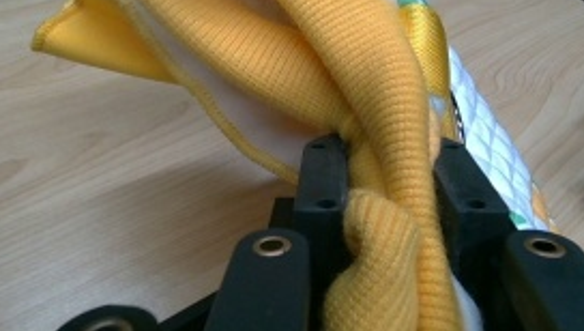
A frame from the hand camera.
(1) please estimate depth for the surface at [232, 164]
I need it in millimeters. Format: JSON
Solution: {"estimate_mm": 246}
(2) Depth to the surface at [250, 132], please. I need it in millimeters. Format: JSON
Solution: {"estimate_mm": 133}
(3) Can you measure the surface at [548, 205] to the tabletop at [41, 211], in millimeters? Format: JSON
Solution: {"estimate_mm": 262}
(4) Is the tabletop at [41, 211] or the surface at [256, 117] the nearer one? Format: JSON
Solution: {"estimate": "surface at [256, 117]"}
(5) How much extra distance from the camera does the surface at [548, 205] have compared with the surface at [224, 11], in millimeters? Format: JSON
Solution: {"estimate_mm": 156}
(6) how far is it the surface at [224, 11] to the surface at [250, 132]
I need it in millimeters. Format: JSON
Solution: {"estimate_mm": 39}
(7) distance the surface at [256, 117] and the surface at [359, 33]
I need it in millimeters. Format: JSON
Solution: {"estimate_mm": 46}
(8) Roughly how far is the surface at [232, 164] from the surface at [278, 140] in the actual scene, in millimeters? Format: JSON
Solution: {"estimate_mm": 117}
